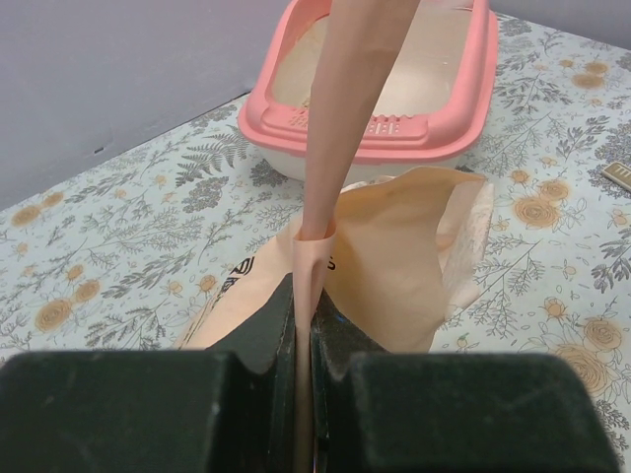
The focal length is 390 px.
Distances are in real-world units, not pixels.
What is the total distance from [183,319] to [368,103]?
0.35m

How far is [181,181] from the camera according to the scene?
0.53 metres

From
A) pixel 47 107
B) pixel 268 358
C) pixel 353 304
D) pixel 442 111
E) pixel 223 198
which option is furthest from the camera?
pixel 47 107

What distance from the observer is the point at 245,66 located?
0.67 meters

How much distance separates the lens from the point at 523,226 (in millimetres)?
403

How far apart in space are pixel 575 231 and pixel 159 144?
56.4 centimetres

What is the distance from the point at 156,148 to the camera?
1.948 feet

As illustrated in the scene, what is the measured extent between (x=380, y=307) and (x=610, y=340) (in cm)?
30.2

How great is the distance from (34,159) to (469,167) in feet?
2.01

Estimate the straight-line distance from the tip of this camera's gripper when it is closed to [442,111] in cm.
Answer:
30.2

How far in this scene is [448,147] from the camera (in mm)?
374

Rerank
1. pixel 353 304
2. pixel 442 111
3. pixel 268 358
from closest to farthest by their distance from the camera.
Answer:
pixel 268 358
pixel 353 304
pixel 442 111

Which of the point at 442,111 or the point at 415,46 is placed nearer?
the point at 442,111

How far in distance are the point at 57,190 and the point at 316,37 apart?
1.500 ft

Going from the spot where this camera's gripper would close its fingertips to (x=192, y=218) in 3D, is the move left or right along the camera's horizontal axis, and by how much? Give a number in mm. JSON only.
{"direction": "left", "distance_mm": 142}

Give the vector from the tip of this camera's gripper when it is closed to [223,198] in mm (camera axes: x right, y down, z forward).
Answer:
(-107, -71, 349)

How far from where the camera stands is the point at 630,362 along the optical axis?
0.30 m

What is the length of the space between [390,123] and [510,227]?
16.6 centimetres

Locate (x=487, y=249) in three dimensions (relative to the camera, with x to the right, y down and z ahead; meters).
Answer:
(0.182, 0.010, 0.390)

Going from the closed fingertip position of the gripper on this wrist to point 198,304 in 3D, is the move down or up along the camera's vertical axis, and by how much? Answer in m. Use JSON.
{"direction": "down", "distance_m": 0.049}

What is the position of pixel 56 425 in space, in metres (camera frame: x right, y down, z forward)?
(-0.020, 0.014, 0.030)

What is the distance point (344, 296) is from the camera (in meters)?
0.12

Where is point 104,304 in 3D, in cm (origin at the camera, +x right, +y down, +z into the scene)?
(-22.2, 7.1, 41.8)

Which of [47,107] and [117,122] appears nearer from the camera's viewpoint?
[47,107]

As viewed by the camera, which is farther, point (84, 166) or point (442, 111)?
point (84, 166)

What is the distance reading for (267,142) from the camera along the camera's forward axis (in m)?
0.42

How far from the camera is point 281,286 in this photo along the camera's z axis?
5.12 inches
